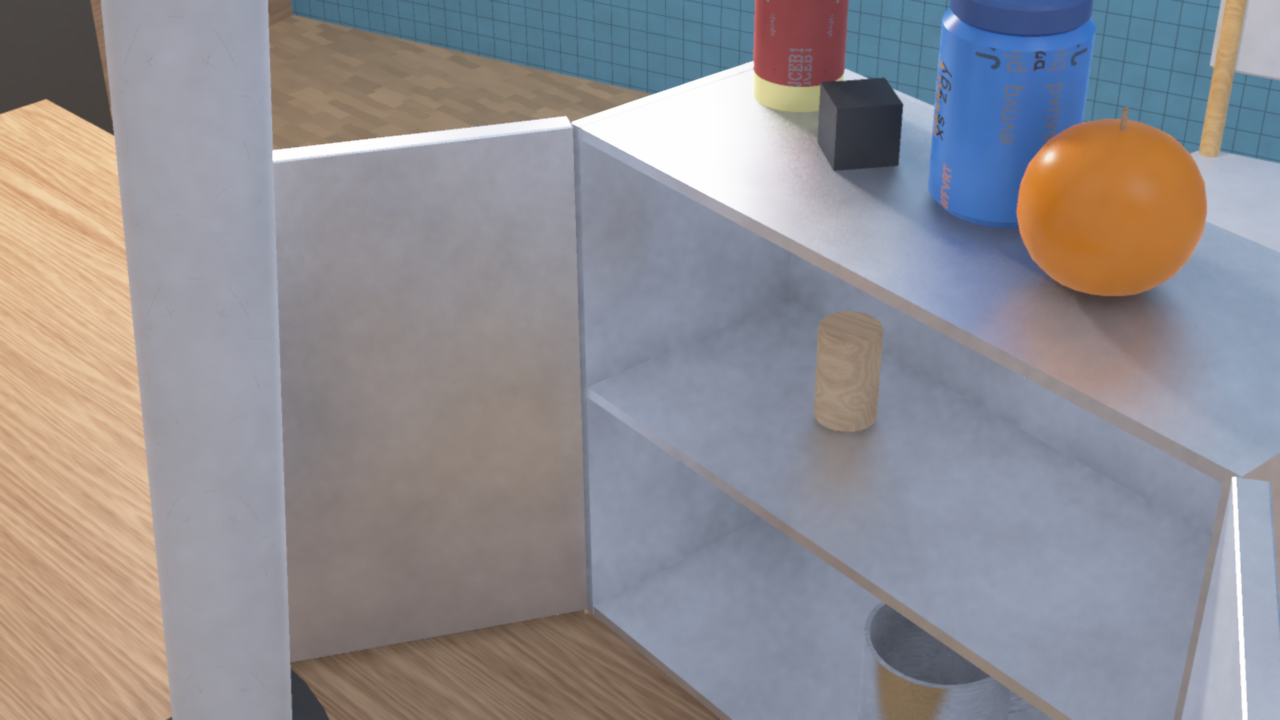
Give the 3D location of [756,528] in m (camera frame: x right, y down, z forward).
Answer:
(0.080, 0.115, 1.203)

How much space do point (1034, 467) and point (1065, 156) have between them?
257mm

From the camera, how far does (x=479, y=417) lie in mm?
1040

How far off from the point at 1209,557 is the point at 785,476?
11.88 inches

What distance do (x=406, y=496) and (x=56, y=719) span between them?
253 millimetres

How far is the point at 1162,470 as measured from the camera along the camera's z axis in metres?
0.93

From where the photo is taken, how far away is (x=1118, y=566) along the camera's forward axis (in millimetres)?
899

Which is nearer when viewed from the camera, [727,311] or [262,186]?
[262,186]

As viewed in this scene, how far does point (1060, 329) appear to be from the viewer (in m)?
0.77

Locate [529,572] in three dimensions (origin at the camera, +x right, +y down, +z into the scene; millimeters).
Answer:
(-70, 134, 1111)

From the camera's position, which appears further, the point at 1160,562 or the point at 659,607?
the point at 659,607

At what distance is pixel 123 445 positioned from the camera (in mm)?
1310

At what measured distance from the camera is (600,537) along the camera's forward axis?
3.645 ft

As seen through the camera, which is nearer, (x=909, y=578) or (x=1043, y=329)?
(x=1043, y=329)

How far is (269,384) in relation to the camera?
0.71 m

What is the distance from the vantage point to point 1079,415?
3.165ft

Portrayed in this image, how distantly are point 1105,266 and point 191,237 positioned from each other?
384 millimetres
